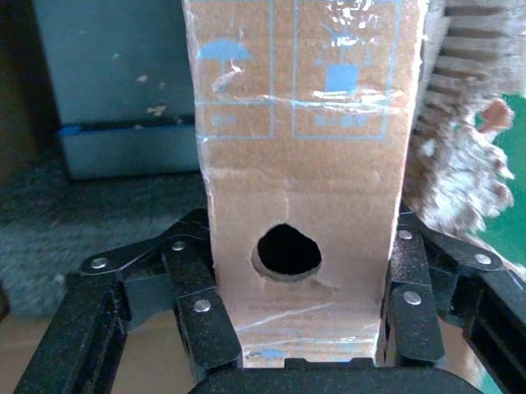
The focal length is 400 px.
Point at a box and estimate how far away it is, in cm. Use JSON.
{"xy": [304, 25], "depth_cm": 8.5}
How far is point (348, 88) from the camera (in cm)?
9.0
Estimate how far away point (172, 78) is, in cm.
32.5
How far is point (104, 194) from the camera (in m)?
0.32
